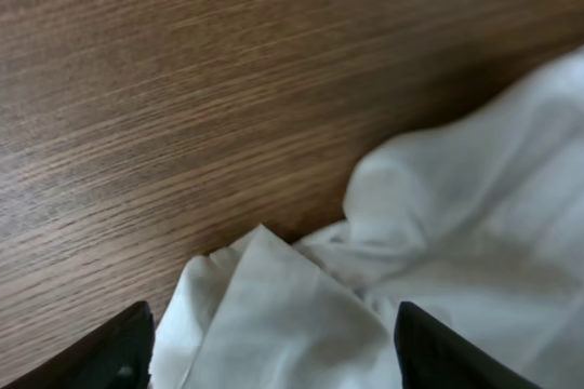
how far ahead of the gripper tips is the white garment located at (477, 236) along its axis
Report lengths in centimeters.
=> 4.8 cm.
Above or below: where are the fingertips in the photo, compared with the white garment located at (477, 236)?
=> Below.
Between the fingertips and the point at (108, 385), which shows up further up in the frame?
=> The fingertips.
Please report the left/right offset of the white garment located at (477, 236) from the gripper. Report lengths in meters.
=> Right 0.081 m.
